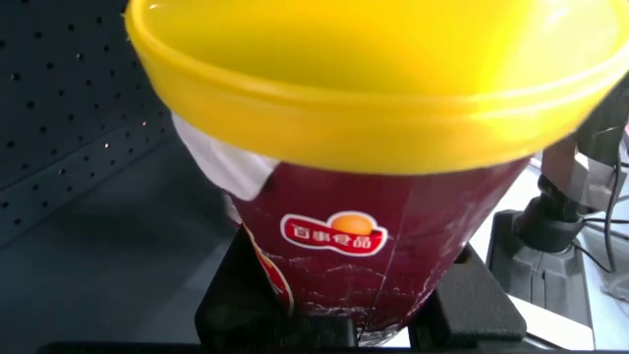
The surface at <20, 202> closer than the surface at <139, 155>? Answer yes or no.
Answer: yes
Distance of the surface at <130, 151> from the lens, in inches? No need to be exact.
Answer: about 14 inches
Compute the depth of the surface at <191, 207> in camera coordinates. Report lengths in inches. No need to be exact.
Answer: about 14 inches
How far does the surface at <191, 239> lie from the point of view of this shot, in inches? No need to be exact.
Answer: about 13 inches
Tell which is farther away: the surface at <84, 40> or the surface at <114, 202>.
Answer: the surface at <114, 202>
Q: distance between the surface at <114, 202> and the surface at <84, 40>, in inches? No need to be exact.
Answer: about 6 inches
